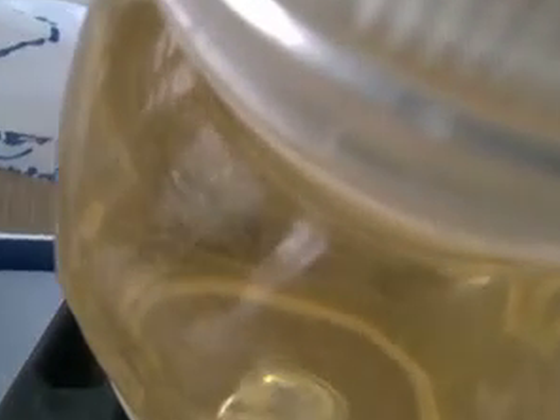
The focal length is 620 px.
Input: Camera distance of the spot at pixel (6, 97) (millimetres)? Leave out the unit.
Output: 194
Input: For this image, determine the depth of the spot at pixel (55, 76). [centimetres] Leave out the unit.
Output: 19.3
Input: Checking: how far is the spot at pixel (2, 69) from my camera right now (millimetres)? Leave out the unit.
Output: 184
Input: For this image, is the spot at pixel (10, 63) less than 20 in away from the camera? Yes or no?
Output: Yes
